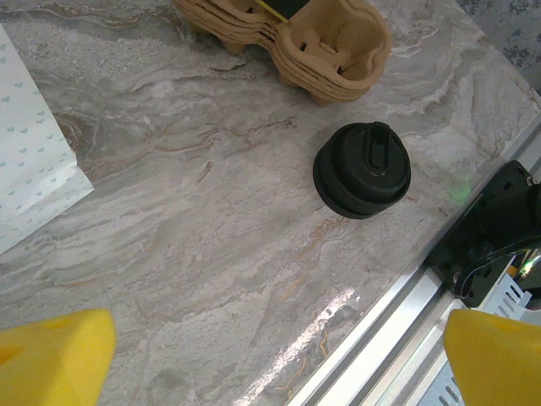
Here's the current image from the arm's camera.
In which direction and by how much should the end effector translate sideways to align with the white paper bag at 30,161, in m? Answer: Maybe 0.142 metres left.
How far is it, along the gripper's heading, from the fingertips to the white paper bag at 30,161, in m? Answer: That'd be 0.108 metres.
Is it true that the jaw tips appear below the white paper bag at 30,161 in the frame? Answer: Yes.
